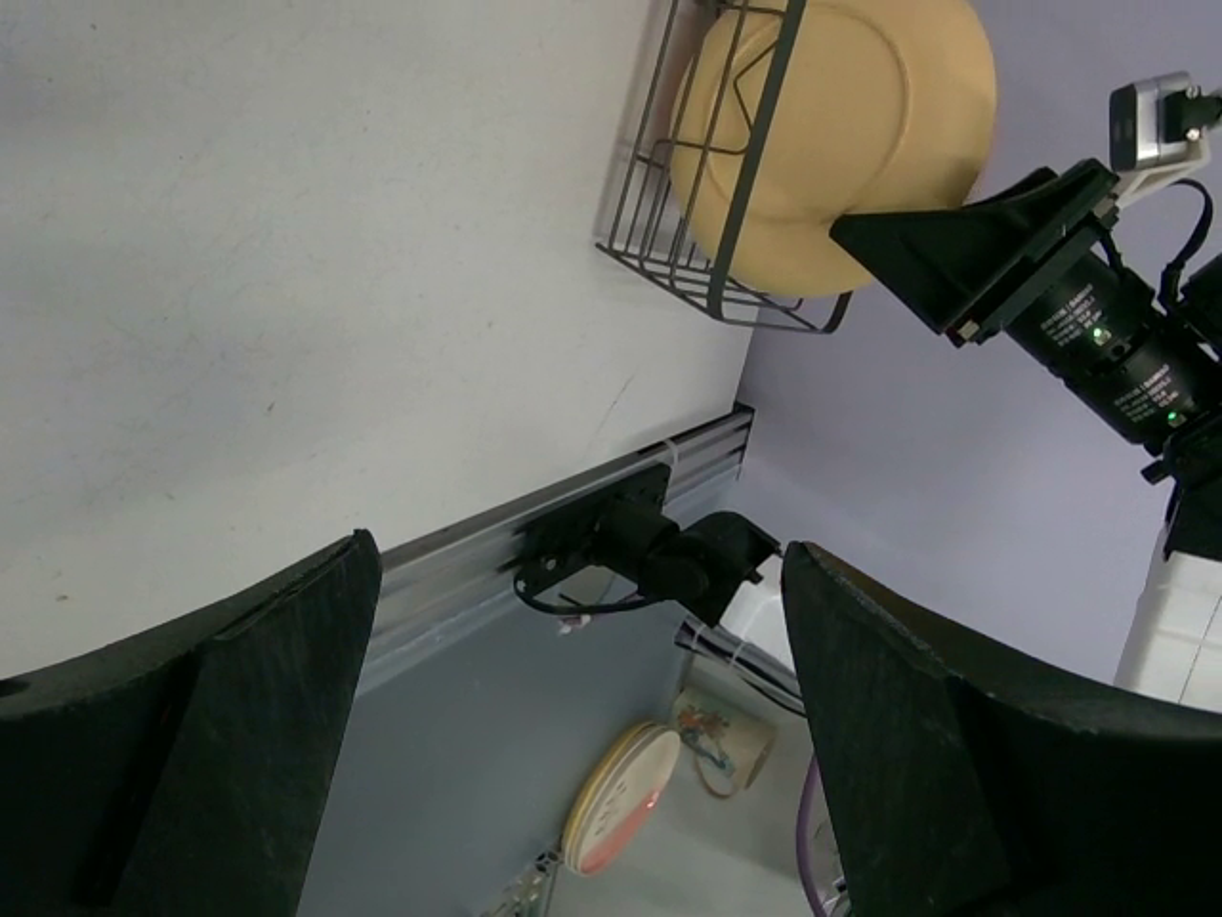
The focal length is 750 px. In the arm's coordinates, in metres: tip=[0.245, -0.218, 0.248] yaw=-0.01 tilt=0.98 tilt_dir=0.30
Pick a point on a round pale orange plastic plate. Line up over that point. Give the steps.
Round pale orange plastic plate: pixel (884, 119)
Spot straight below the gripper: (49, 279)
Error right in the image ≈ 0.359 m
Error up in the image ≈ 0.017 m
Image right, in the arm's axes = (cos(yaw), sin(yaw)) = (cos(-0.01), sin(-0.01)) = (1.000, -0.010)
Image up, in the arm's axes = (-sin(yaw), cos(yaw)) = (0.010, 1.000)
Move = error right * image right + error up * image up = 0.359 * (1.000, -0.010) + 0.017 * (0.010, 1.000) = (0.359, 0.013) m
Goal = tip + move = (0.245, -0.218) + (0.359, 0.013) = (0.604, -0.205) m
Length of the move = sqrt(0.359^2 + 0.013^2) = 0.359 m
Lined up to begin with (within 0.02 m)? 0.359 >= 0.02, so no
